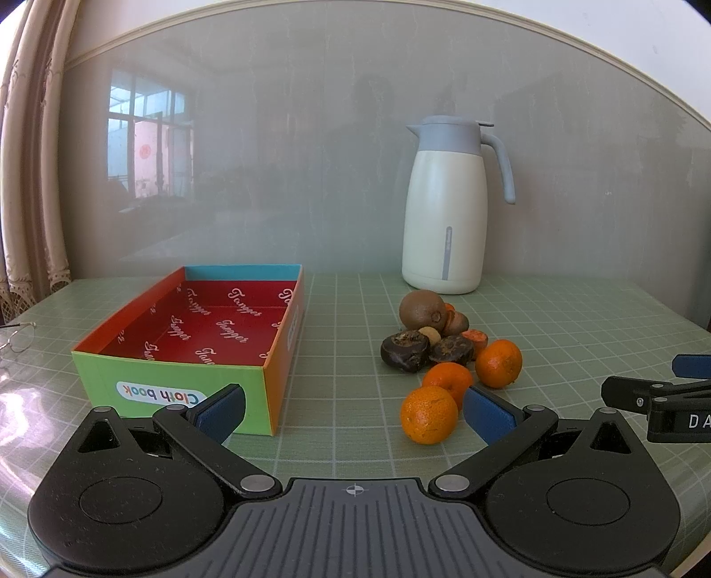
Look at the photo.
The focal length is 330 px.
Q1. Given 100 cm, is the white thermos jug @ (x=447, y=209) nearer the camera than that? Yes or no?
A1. Yes.

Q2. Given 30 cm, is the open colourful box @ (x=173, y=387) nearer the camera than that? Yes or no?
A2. Yes.

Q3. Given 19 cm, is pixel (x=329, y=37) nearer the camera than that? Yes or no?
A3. No.

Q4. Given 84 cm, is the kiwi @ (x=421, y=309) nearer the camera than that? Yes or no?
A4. Yes.

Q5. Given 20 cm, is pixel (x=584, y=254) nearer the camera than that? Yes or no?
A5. No.

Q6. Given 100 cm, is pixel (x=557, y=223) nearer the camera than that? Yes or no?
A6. Yes.

